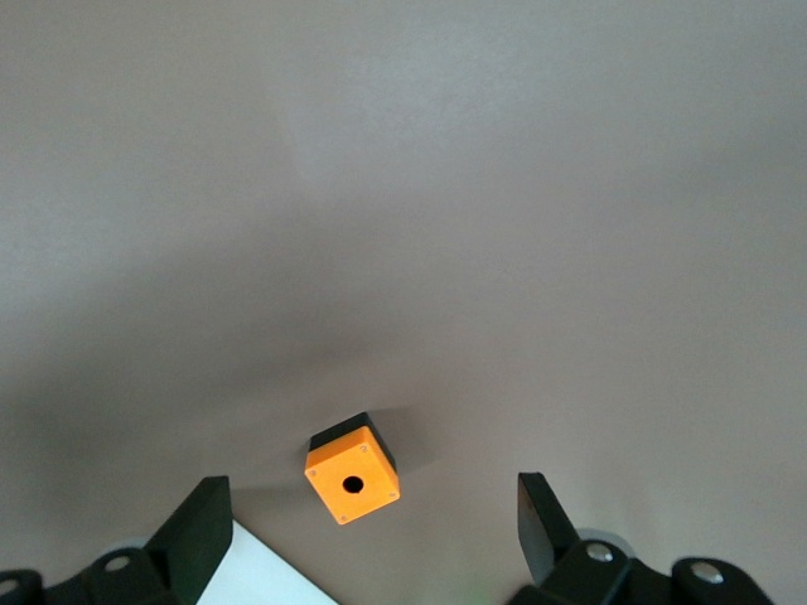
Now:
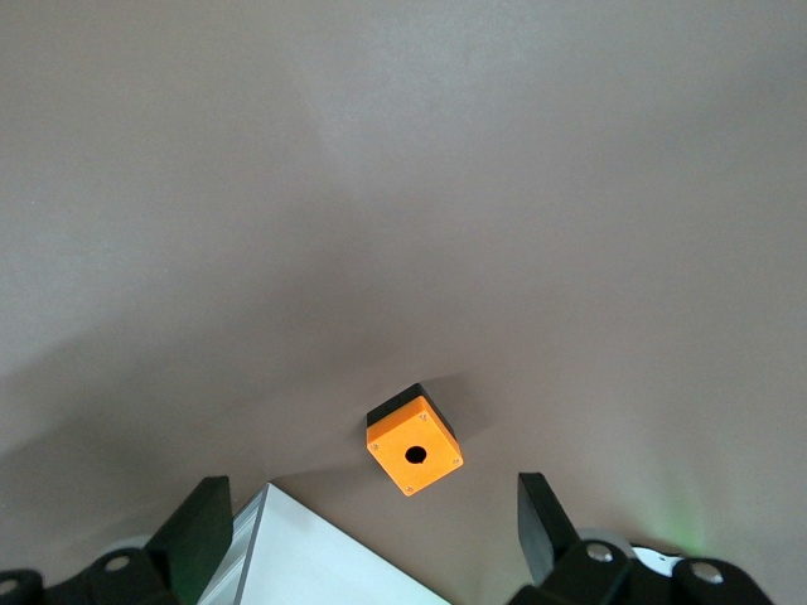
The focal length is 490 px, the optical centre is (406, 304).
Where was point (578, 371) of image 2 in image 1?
[523, 416]
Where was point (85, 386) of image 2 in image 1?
[24, 381]
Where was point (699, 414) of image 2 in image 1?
[636, 469]
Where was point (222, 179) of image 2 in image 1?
[190, 192]
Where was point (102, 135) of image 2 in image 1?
[73, 134]
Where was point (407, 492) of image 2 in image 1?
[341, 520]
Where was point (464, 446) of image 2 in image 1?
[403, 480]
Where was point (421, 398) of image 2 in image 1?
[365, 429]
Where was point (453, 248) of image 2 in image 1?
[412, 285]
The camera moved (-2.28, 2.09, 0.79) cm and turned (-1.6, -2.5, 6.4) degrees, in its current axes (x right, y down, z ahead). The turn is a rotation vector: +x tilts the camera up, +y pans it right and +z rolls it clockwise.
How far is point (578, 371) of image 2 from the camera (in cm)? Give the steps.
Same point in image 1: (523, 416)
Lens distortion: small
Without the rotation = (523, 416) rotated by (1.6, 2.5, -6.4) degrees = (556, 388)
Parallax in x = 556 - 578 = -22 px
Pixels from centre = 556 - 406 = 150 px
Depth = (focal length · move right - pixels from centre · move ahead) / parallax = (490 · (-2.28) - 150 · 0.79) / (-22) = (-1117.2 - 118.5) / (-22) = -1235.7 / (-22) = 56.2 cm
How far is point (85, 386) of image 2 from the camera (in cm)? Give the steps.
Same point in image 1: (24, 381)
Lens distortion: small
Without the rotation = (24, 381) rotated by (1.6, 2.5, -6.4) degrees = (69, 404)
Parallax in y = 404 - 386 = 18 px
Pixels from centre = 404 - 304 = 100 px
Depth = (focal length · move down - pixels from centre · move ahead) / parallax = (490 · 2.09 - 100 · 0.79) / 18 = (1024.1 - 79) / 18 = 945.1 / 18 = 52.5 cm
